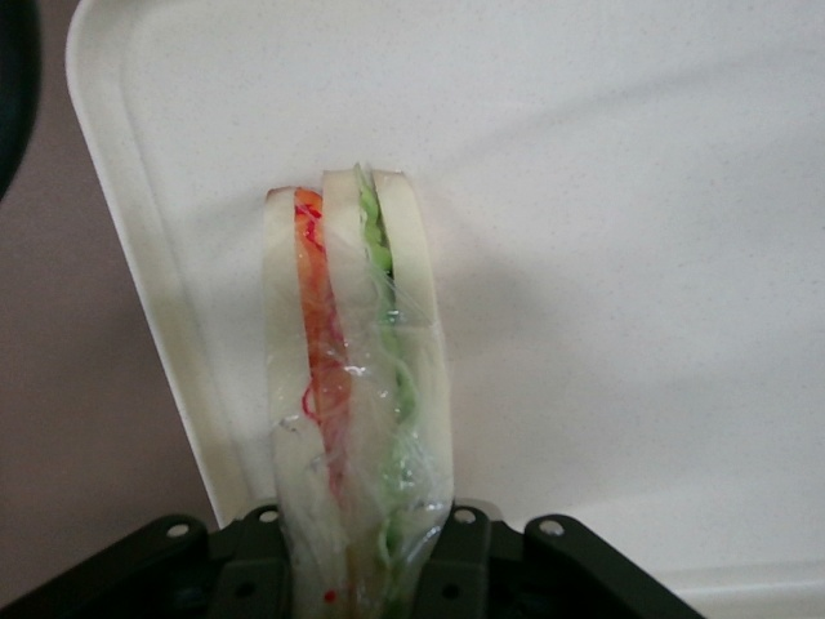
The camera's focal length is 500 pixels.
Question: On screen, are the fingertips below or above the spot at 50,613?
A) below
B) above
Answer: B)

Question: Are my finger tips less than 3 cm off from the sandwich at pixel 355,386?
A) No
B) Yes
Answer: A)

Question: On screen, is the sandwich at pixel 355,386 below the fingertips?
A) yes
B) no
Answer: B)

